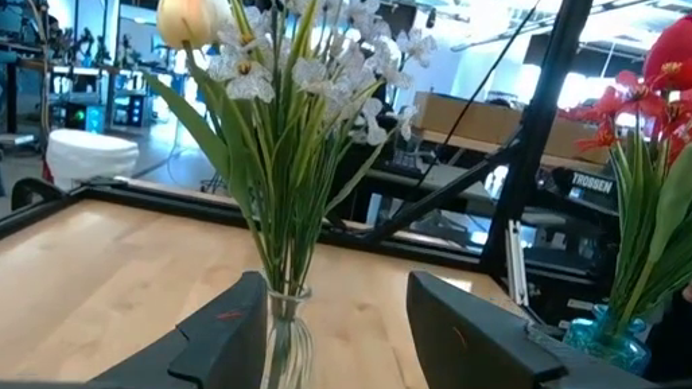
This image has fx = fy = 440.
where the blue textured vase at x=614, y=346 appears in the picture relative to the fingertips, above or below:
Below.
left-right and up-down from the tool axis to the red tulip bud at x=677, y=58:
227mm to the right / 61mm up.
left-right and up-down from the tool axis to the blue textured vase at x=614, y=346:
225mm to the right / 141mm down.
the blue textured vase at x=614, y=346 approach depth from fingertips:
177mm.
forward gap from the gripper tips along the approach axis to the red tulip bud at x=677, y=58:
195mm.
